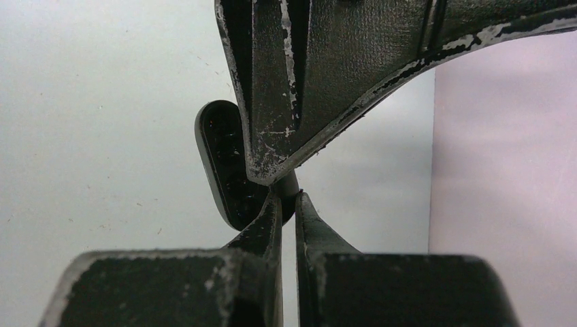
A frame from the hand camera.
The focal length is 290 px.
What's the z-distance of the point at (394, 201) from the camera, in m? About 0.500 meters.
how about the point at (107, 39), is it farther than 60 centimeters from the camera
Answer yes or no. No
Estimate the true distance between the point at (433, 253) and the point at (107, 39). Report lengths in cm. My estimate is 58.7 centimeters.
